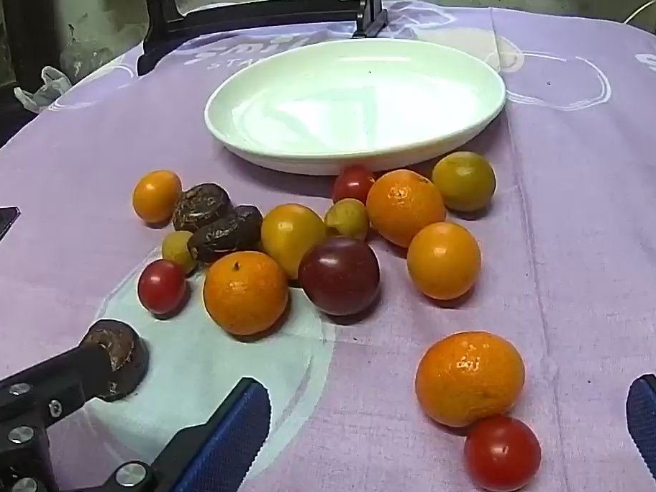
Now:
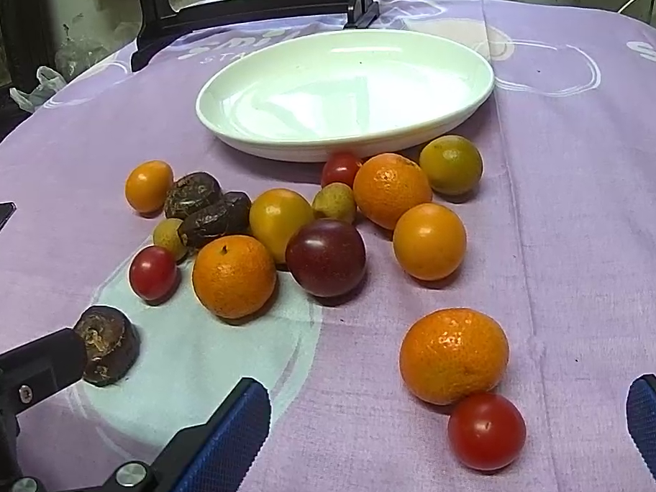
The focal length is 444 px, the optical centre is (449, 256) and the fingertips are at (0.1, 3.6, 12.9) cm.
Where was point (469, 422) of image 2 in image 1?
[486, 445]
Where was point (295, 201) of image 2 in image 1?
[308, 217]
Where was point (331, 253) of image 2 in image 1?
[345, 272]
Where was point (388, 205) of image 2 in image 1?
[401, 223]
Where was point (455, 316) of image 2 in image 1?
[473, 340]
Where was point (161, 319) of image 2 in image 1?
[170, 334]
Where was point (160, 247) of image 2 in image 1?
[169, 260]
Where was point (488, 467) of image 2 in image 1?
[503, 489]
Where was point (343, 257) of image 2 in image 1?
[357, 276]
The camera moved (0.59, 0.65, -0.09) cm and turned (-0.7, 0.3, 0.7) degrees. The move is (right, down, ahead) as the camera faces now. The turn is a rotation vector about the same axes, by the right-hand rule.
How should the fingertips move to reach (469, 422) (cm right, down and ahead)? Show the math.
Same point in image 1: (486, 445)
Lens distortion: small
With the camera's turn undone = (486, 445) rotated by (0.7, -0.3, -0.7) degrees = (486, 438)
Parallax in x = 486 - 469 = 17 px
Pixels from centre = 486 - 449 = 37 px
Depth = (focal length * move right - pixels from centre * move ahead) / parallax = (444 * 0.59 - 37 * (-0.09)) / 17 = (261.96 - (-3.33)) / 17 = 265.29 / 17 = 15.6 cm
Right of the camera ≈ 0.7 cm
Down from the camera ≈ 6.1 cm
Offset = (right, down, depth) - fingertips = (0.7, 6.1, 15.6) - (0.1, 3.6, 12.9) = (0.6, 2.5, 2.7) cm
Is that point where the fingertips would close? no
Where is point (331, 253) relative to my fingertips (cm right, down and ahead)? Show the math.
Same point in image 1: (345, 272)
Lens distortion: small
With the camera's turn undone = (345, 272) rotated by (0.7, -0.3, -0.7) degrees = (343, 268)
Parallax in y = 268 - 253 = 15 px
Pixels from centre = 268 - 256 = 12 px
Depth = (focal length * move down - pixels from centre * move ahead) / parallax = (444 * 0.65 - 12 * (-0.09)) / 15 = (288.6 - (-1.08)) / 15 = 289.68 / 15 = 19.3 cm
Right of the camera ≈ -5.3 cm
Down from the camera ≈ -0.1 cm
Offset = (right, down, depth) - fingertips = (-5.3, -0.1, 19.3) - (0.1, 3.6, 12.9) = (-5.4, -3.7, 6.4) cm
Is that point where the fingertips would close? no
